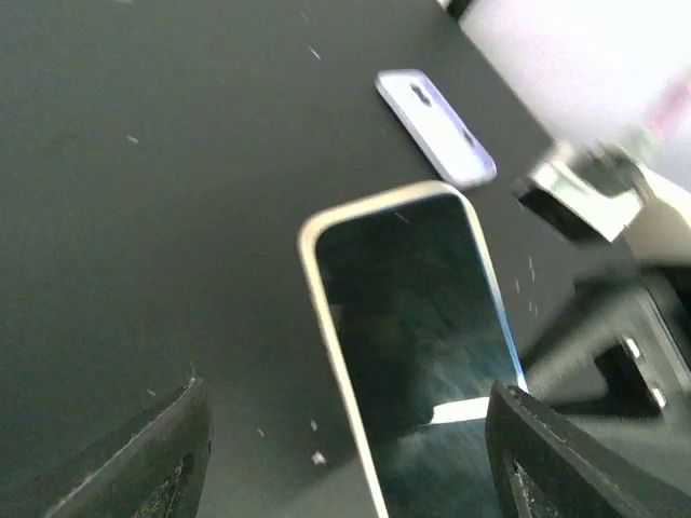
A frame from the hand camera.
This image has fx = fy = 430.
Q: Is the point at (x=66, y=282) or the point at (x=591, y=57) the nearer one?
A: The point at (x=66, y=282).
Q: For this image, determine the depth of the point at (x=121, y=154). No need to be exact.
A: Maybe 283 mm.
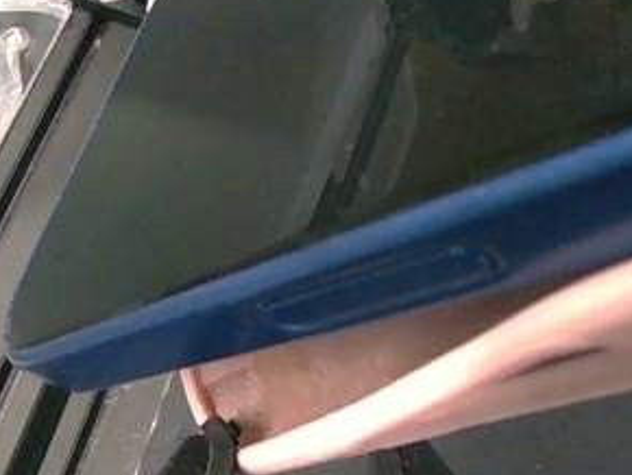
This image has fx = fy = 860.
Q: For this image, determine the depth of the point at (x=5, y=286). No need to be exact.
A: Maybe 330 mm.
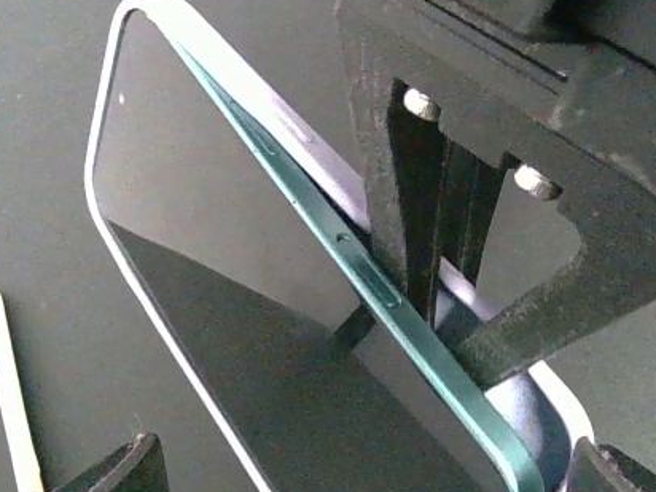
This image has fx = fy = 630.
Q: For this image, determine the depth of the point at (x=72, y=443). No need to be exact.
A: Maybe 257 mm.
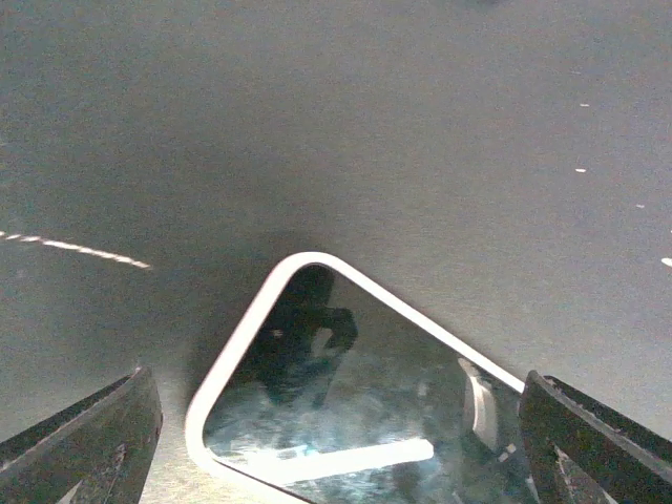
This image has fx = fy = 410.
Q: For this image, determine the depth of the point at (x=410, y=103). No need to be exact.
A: Maybe 162 mm.
